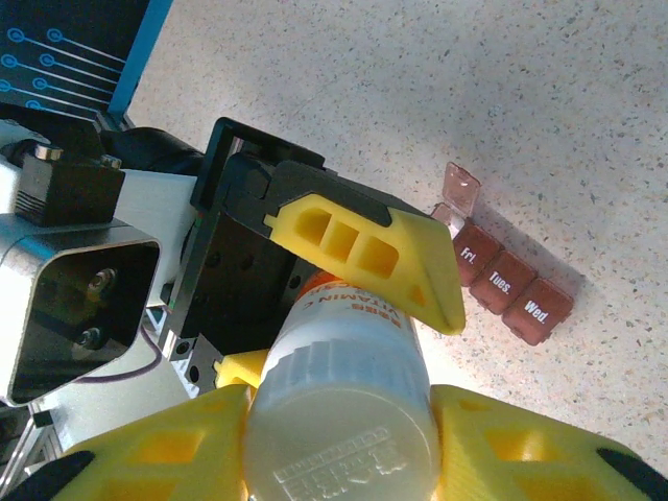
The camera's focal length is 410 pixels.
Prompt: Please determine whether the spot at (458, 324) is closer to the camera than the spot at (401, 371).
Response: no

Prompt: Please determine whether the spot at (281, 36) is closer to the camera than the spot at (471, 357).
Response: no

Prompt: Please determine whether the spot at (293, 96) is closer to the camera than the spot at (437, 37).
Response: no

